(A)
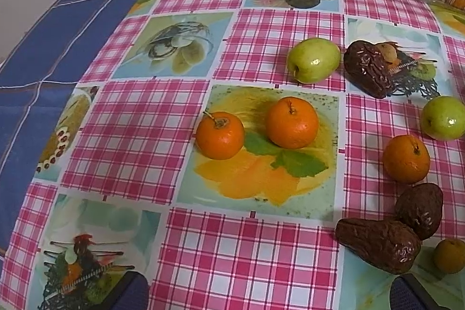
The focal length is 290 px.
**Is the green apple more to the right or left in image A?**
right

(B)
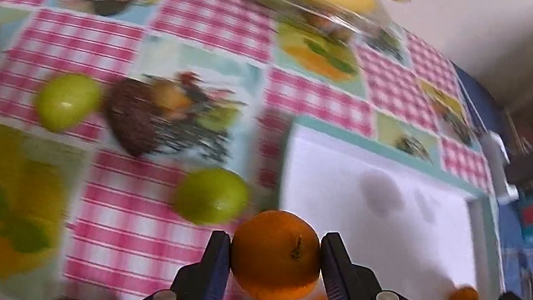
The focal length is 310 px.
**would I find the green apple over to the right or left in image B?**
left

